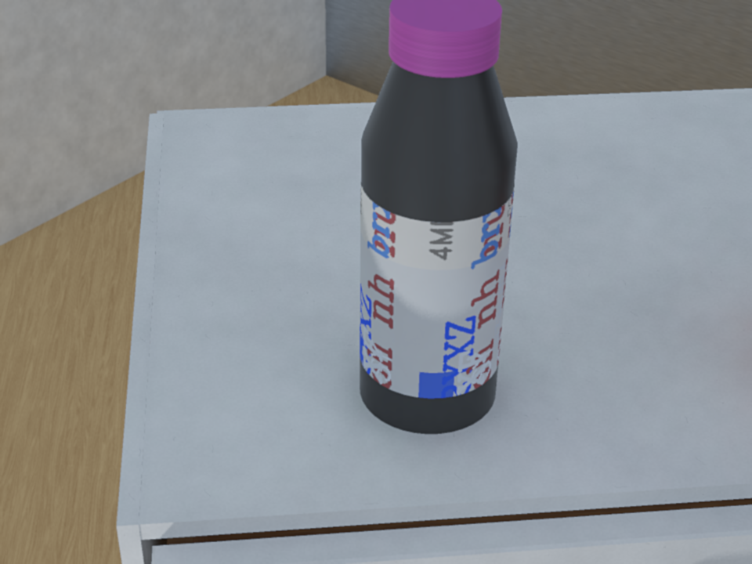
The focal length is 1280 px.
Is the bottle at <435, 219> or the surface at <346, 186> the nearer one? The bottle at <435, 219>, it seems.
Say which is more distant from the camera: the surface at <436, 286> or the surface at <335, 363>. Looks like the surface at <335, 363>.
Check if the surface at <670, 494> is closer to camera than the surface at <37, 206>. Yes
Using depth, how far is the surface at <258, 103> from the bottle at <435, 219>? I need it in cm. About 357.3 centimetres, straight-line.
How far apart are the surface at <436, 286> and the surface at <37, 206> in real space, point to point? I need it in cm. Around 309.2 centimetres.
